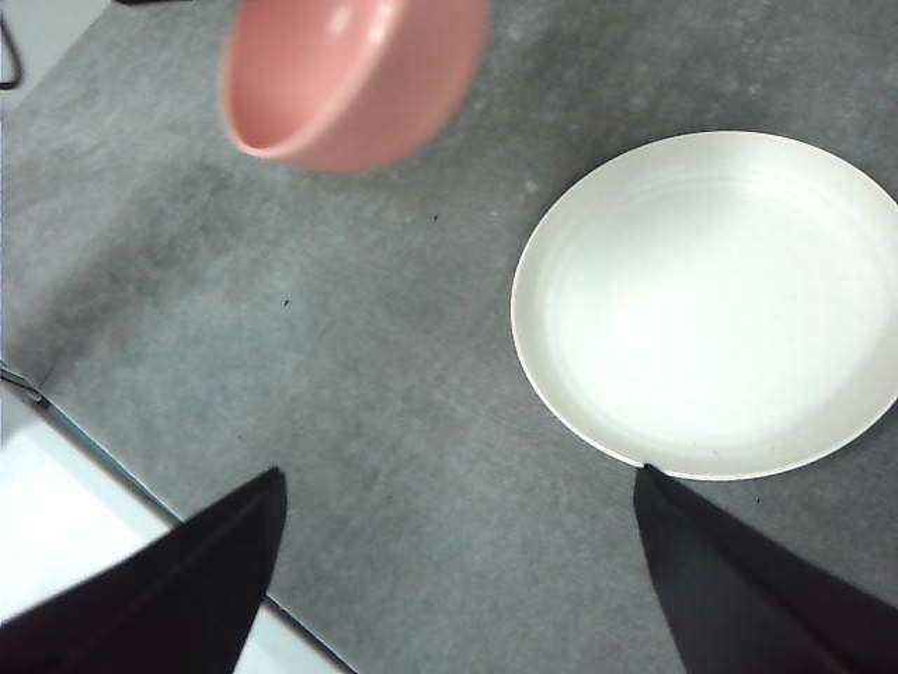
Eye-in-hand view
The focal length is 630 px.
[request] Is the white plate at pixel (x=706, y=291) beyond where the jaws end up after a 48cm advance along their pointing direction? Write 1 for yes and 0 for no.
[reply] 0
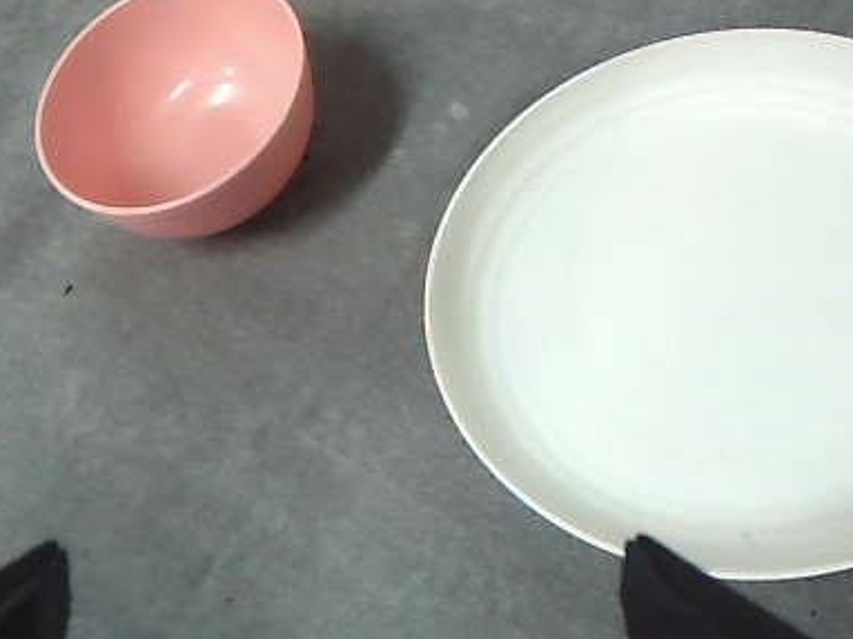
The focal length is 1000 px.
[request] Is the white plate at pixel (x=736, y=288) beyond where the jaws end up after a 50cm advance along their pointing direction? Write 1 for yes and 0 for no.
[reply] 0
